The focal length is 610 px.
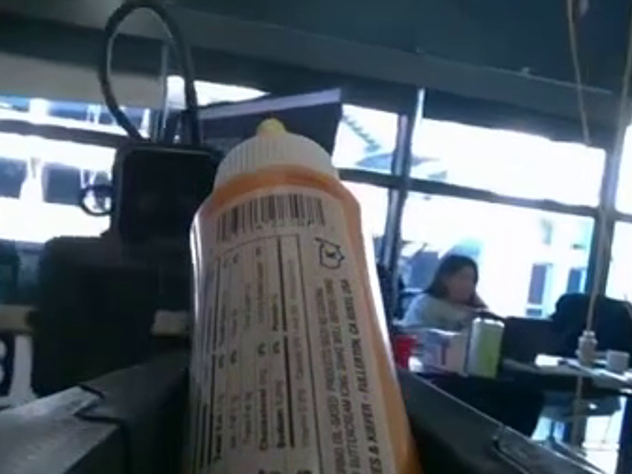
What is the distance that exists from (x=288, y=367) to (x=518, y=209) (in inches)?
161.20

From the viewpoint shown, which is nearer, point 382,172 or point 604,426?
point 604,426

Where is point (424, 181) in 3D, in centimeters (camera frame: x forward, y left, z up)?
(381.8, -62.5, 32.6)

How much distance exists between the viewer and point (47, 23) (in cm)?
319.8

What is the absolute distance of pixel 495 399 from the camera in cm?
275.7

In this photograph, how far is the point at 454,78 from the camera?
3.71 m

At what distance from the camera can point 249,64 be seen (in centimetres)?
349.4

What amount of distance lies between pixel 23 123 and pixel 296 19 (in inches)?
63.51

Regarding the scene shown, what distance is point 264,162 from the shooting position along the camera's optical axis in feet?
0.37

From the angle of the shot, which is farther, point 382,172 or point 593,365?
point 382,172

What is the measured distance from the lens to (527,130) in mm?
3951

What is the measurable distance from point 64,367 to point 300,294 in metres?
0.14

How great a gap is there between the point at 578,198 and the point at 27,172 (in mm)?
3342

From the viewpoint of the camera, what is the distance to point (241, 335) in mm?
84

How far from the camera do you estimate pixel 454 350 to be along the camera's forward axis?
8.367 ft

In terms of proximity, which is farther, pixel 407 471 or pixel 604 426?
pixel 604 426

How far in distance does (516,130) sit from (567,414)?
169.6 cm

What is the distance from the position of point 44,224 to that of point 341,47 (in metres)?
1.95

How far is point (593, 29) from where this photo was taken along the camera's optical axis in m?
3.94

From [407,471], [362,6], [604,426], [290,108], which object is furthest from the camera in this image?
[362,6]

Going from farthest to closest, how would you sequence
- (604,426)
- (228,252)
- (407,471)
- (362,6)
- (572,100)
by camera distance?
(572,100)
(362,6)
(604,426)
(228,252)
(407,471)

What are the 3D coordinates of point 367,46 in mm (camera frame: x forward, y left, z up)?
(3559, -270, 1064)

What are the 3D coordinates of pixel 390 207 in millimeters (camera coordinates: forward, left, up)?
(3770, -424, 169)
